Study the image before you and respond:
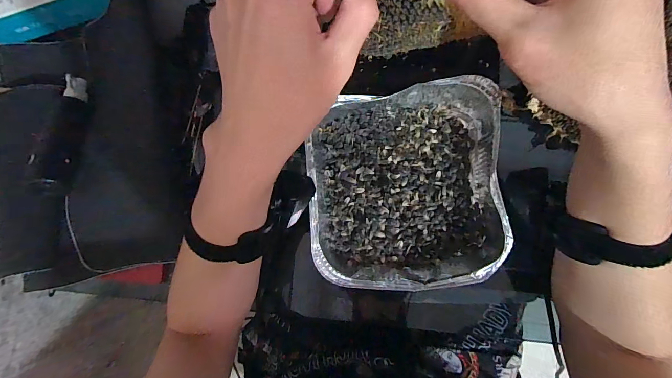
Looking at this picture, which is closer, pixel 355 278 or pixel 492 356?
pixel 355 278

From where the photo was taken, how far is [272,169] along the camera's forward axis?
8.21 inches

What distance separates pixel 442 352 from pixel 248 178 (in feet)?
1.528

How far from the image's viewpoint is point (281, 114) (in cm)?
18.2

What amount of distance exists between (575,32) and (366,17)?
105 millimetres

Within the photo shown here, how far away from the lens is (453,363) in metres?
0.507

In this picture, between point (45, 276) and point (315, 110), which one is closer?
point (315, 110)

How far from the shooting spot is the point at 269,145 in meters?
0.192

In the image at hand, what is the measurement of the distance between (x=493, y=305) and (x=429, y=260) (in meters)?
0.235

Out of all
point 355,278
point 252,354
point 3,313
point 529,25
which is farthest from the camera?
point 252,354

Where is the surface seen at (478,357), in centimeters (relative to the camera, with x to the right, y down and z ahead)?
(21.8, 25.9, 49.9)

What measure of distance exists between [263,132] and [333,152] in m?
0.182

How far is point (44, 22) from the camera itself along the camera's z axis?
365 millimetres

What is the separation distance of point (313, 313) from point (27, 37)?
0.522 meters

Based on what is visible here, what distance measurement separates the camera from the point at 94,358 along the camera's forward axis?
0.573m

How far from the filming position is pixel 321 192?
0.348m

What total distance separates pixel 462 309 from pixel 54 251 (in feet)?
1.803

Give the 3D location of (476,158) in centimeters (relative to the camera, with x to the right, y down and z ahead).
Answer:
(15.2, -3.3, 35.2)

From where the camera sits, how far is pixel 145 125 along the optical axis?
42.1 cm

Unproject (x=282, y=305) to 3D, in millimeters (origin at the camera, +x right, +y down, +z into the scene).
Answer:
(-91, 198, 552)

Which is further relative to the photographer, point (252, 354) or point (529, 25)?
point (252, 354)

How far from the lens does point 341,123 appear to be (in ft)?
1.208

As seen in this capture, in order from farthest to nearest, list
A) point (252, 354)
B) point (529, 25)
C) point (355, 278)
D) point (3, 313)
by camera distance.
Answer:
point (252, 354)
point (3, 313)
point (355, 278)
point (529, 25)
